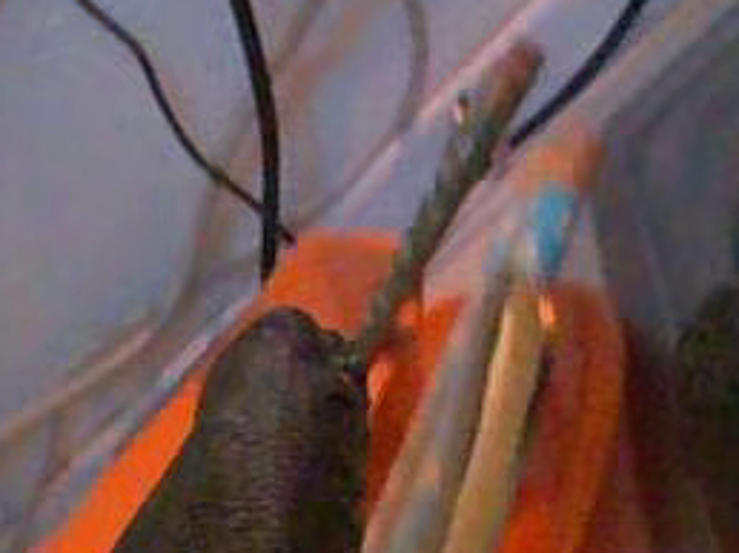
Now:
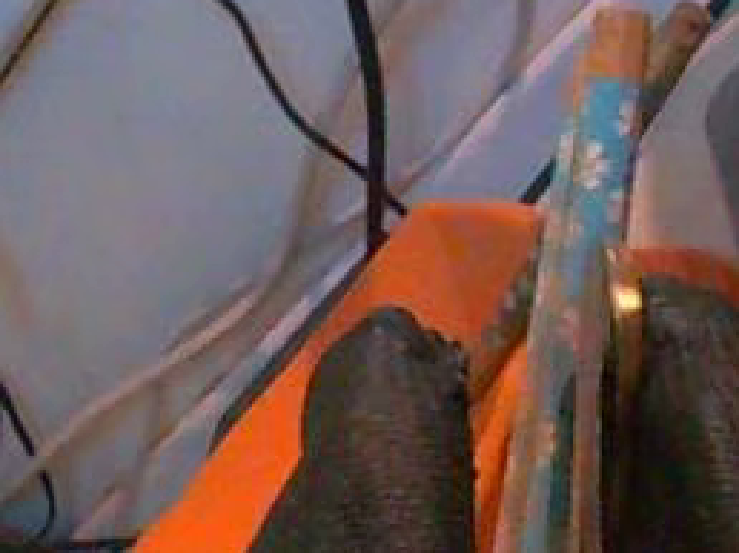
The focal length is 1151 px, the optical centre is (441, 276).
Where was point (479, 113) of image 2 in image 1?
[375, 154]
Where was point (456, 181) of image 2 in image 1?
[351, 220]
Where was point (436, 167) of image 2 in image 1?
[333, 206]
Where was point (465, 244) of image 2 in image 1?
[347, 275]
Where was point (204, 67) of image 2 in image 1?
[106, 102]
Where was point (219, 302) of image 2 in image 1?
[117, 335]
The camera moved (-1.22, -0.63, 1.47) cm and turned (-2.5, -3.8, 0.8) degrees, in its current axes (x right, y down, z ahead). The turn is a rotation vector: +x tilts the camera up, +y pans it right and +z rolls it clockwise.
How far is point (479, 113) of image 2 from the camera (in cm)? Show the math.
Match in image 1: (375, 154)
Lens distortion: small
Corrected for the turn = (375, 154) rotated by (2.5, 3.8, -0.8) degrees = (449, 104)
Shift in x = 449 - 479 = -30 px
Pixels from centre = 449 - 441 = 8 px
Depth = (focal length × move right - pixels from centre × move ahead) / shift = (1151 × (-1.22) - 8 × 1.47) / (-30) = (-1404.22 - 11.76) / (-30) = -1415.98 / (-30) = 47.2 cm
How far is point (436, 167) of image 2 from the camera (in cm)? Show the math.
Match in image 1: (333, 206)
Lens distortion: small
Corrected for the turn = (333, 206) rotated by (2.5, 3.8, -0.8) degrees = (408, 157)
Shift in x = 408 - 436 = -28 px
Pixels from centre = 408 - 441 = -33 px
Depth = (focal length × move right - pixels from centre × move ahead) / shift = (1151 × (-1.22) - (-33) × 1.47) / (-28) = (-1404.22 - (-48.51)) / (-28) = -1355.71 / (-28) = 48.4 cm
